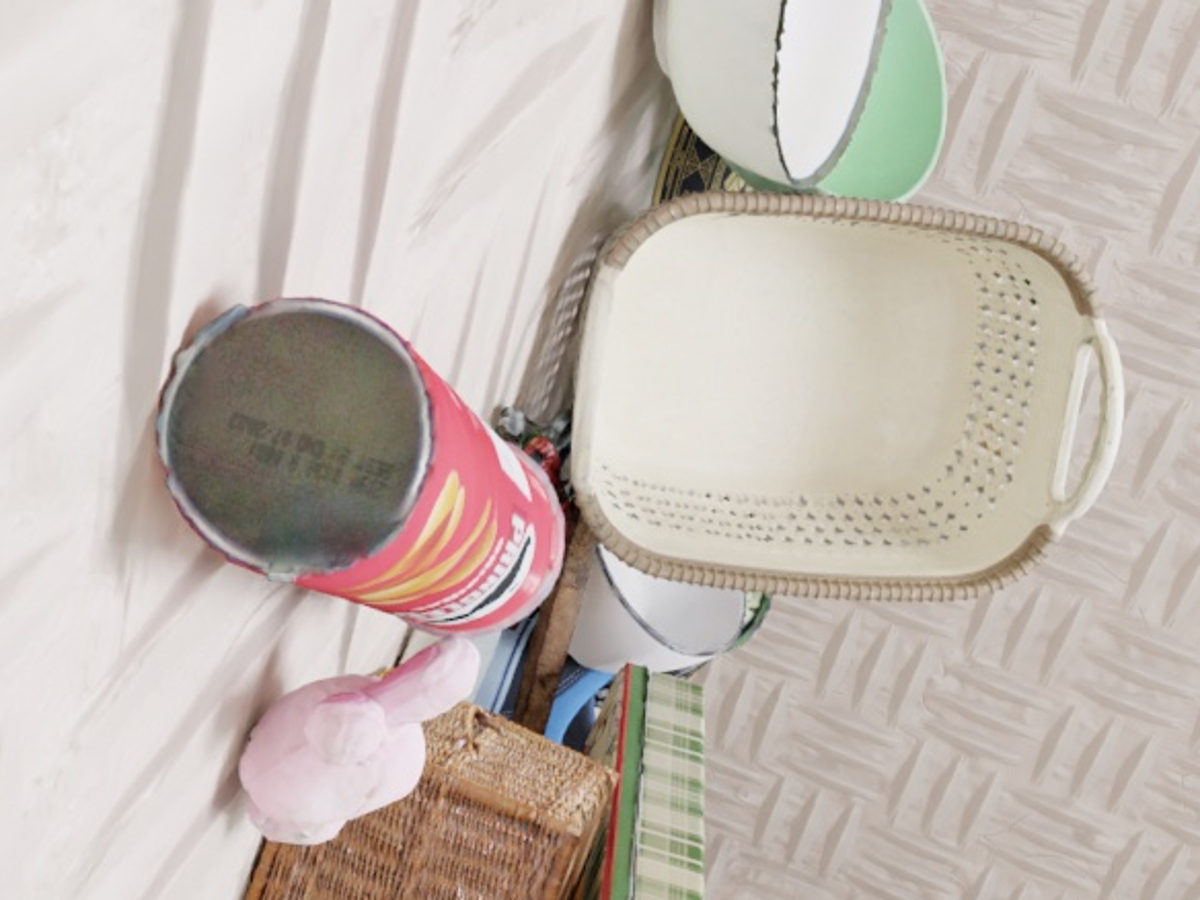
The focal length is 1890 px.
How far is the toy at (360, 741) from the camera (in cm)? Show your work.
Opposite edges: (239, 783), (481, 661)
True size ≈ 9.0 cm
Apparent size = √((481 - 239)² + (783 - 661)²) = 271 px
Depth = focal length × true size / apparent size = 1890 × 9.0 / 271 = 62.8 cm
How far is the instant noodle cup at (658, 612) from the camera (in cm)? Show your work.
Opposite edges: (569, 552), (758, 626)
True size ≈ 12.0 cm
Apparent size = √((758 - 569)² + (626 - 552)²) = 203 px
Depth = focal length × true size / apparent size = 1890 × 12.0 / 203 = 111.7 cm
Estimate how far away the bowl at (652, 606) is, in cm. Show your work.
Opposite edges: (569, 565), (758, 625)
True size ≈ 10.5 cm
Apparent size = √((758 - 569)² + (625 - 565)²) = 198 px
Depth = focal length × true size / apparent size = 1890 × 10.5 / 198 = 100.2 cm
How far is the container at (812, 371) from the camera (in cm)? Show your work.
Opposite edges: (571, 402), (1124, 402)
True size ≈ 26.1 cm
Apparent size = 1124 - 571 = 553 px
Depth = focal length × true size / apparent size = 1890 × 26.1 / 553 = 89.2 cm
